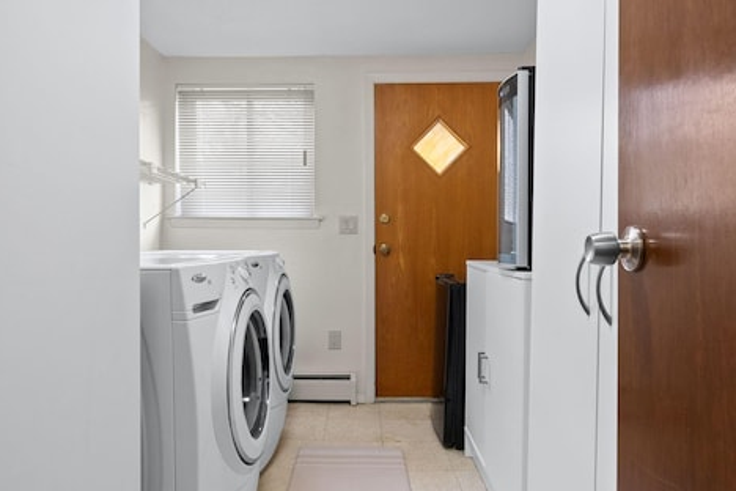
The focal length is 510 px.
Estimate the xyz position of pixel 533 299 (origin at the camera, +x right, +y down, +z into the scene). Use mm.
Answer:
(463, 154, 1475)

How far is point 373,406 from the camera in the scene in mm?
3193

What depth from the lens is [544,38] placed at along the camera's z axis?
1.42m

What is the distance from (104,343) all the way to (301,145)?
8.94 ft

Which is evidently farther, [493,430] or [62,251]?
[493,430]

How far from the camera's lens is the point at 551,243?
133cm

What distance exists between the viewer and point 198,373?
1.20 meters

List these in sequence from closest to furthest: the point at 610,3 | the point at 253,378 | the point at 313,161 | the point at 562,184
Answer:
the point at 610,3
the point at 562,184
the point at 253,378
the point at 313,161

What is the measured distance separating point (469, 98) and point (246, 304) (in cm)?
232

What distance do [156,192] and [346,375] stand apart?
1.65 metres

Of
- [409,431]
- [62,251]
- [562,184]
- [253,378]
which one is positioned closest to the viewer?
[62,251]

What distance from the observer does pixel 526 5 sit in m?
2.66

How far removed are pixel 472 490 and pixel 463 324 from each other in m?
0.75

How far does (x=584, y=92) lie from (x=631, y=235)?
51cm

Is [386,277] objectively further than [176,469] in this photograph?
Yes

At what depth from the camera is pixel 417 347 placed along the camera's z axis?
331cm

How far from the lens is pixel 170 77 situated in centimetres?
327

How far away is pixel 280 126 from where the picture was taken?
3316mm

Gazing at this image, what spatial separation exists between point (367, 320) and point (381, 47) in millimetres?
1679

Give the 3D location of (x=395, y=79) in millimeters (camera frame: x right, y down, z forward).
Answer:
(167, -1043, 3295)

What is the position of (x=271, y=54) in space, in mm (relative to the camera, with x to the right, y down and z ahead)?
(-613, -1197, 3232)

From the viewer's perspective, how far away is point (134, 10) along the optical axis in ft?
2.65
